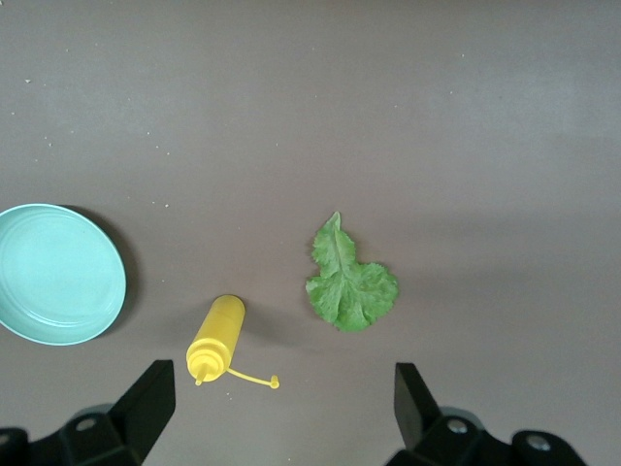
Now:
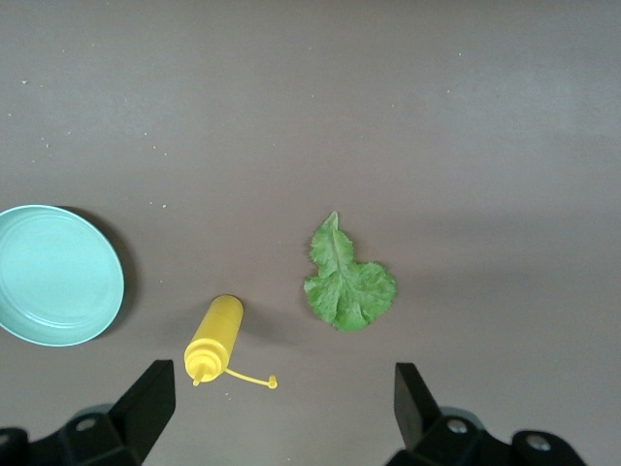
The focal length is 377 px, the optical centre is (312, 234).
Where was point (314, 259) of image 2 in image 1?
[316, 259]
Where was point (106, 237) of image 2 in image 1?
[108, 236]
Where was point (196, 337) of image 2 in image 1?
[198, 336]
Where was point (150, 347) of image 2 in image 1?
[151, 346]
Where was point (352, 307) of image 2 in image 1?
[354, 307]
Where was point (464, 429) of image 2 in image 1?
on the gripper
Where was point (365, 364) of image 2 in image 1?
[366, 365]
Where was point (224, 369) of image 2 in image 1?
[226, 369]
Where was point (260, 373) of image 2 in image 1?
[262, 373]
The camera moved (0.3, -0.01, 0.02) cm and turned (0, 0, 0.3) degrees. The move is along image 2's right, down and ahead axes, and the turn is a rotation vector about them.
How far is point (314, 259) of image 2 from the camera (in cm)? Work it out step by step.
Same point in image 1: (316, 259)
Lens distortion: small
Without the rotation = (316, 259) rotated by (0, 0, -0.3) degrees = (316, 259)
Parallax in x = 316 − 314 = 2 px, too small to triangulate
Depth ≈ 51.9 cm
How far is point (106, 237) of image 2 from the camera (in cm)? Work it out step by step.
Same point in image 1: (108, 236)
Lens distortion: small
Without the rotation = (108, 236) rotated by (0, 0, -0.3) degrees = (108, 237)
Parallax in x = 108 − 106 = 2 px, too small to triangulate
Depth ≈ 51.2 cm
